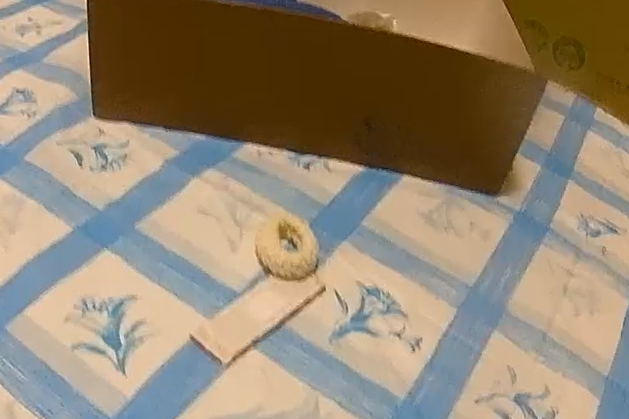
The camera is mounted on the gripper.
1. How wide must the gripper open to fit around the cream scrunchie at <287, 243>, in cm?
3.9 cm.
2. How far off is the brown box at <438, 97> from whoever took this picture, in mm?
413 mm.
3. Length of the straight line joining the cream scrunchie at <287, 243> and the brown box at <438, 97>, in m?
0.157 m.
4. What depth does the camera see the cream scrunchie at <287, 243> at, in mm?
406 mm.
